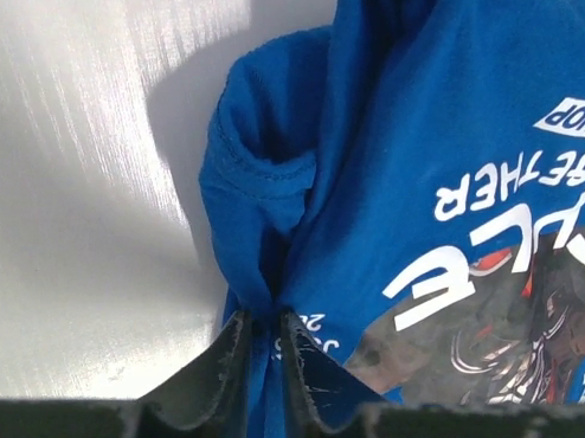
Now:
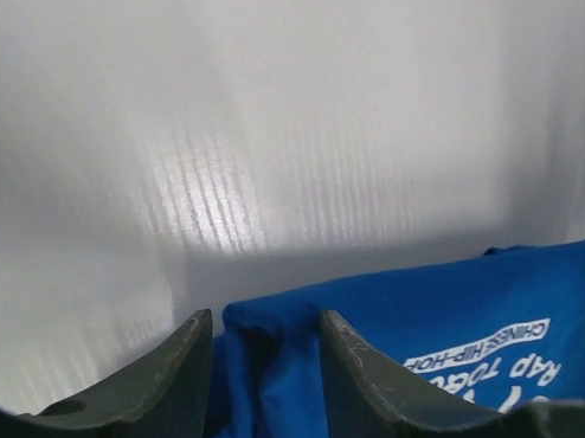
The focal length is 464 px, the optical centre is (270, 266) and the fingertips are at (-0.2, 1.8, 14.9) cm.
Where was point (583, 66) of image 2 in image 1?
out of view
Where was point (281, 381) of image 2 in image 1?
[420, 79]
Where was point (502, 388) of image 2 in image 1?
out of view
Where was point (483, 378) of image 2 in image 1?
out of view
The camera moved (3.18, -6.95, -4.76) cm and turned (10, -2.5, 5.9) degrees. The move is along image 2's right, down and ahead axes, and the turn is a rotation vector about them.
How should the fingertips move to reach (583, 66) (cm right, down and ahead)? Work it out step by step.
Same point in image 1: out of view, so can't triangulate
Depth by eye ≈ 24.9 cm
Right of the camera ≈ 17.0 cm
Down from the camera ≈ -10.9 cm
Offset = (right, down, depth) − fingertips = (17.0, -10.9, 24.9) − (-0.2, 1.8, 14.9) = (17.2, -12.7, 10.0) cm
Would the fingertips close on that exact spot? no
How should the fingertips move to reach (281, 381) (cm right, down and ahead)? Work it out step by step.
Same point in image 1: (420, 79)
Lens distortion: small
Without the rotation = (420, 79) rotated by (-10, 2.5, -5.9) degrees = (418, 151)
Parallax in y = 151 − 381 = -230 px
Pixels from centre = 151 − 266 = -115 px
Depth = (focal length × move down − pixels from centre × move ahead) ÷ parallax = (464 × (-6.95) − (-115) × (-4.76)) ÷ (-230) = (-3224.8 − 547.4) ÷ (-230) = -3772.2 ÷ (-230) = 16.4 cm
Right of the camera = (x − centre x) × depth ÷ focal length = (281 − 270) × 16.4 ÷ 464 = 0.4 cm
Down from the camera = (y − centre y) × depth ÷ focal length = (381 − 266) × 16.4 ÷ 464 = 4.1 cm
Offset = (right, down, depth) − fingertips = (0.4, 4.1, 16.4) − (-0.2, 1.8, 14.9) = (0.6, 2.3, 1.5) cm
Would the fingertips close on that exact spot? no
